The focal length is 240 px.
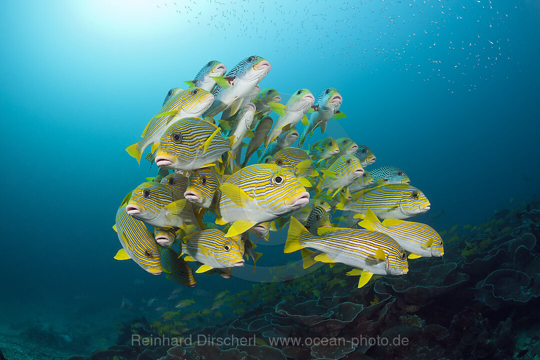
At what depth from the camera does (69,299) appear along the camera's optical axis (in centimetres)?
2698

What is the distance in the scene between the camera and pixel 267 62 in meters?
2.05

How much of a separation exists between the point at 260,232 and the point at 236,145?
894mm

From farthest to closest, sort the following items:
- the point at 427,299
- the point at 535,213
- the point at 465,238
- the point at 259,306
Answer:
the point at 465,238
the point at 535,213
the point at 259,306
the point at 427,299

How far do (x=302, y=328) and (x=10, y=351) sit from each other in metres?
13.5

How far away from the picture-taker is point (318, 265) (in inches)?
277

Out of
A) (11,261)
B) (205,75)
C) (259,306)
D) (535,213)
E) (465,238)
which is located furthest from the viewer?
(11,261)

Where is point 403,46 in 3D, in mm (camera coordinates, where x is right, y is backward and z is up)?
(33428, -59469, 33303)

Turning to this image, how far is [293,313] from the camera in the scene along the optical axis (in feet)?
12.7

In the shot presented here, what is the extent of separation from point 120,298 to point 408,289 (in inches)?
1124

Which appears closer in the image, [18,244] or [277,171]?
[277,171]

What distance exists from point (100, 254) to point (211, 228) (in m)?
58.8

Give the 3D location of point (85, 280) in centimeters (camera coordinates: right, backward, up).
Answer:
(-2981, -3850, -1622)

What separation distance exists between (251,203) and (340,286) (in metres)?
4.91

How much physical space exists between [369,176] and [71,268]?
199ft

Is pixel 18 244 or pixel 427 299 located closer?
pixel 427 299

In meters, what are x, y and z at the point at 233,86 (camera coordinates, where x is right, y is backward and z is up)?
(-0.33, -2.12, 0.83)

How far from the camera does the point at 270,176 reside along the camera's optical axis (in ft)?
4.81

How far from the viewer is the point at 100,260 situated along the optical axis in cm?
4578

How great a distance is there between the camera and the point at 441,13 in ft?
162

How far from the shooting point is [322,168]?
3.34 m

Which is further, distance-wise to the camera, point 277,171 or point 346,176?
point 346,176

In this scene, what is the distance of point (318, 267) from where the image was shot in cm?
845
